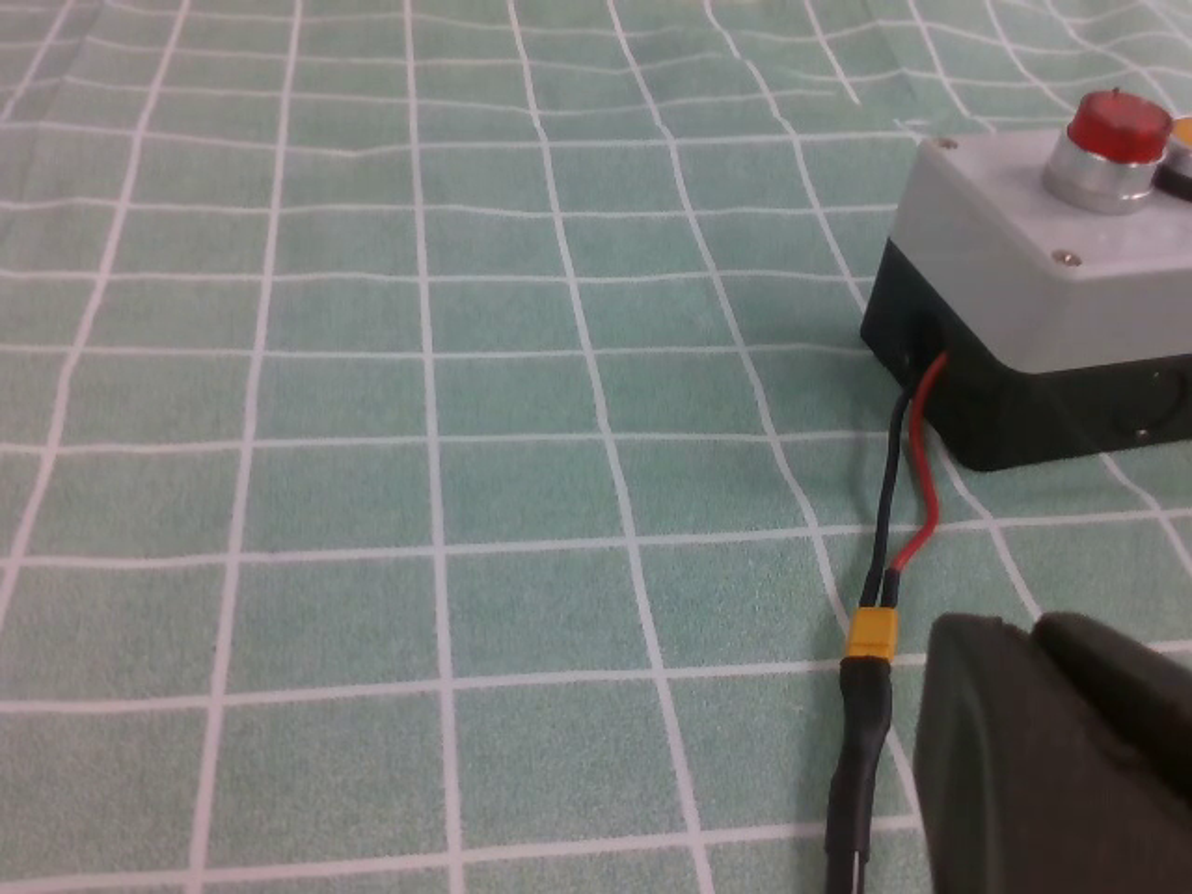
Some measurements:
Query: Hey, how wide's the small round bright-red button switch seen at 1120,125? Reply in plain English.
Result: Approximately 2.3 centimetres.
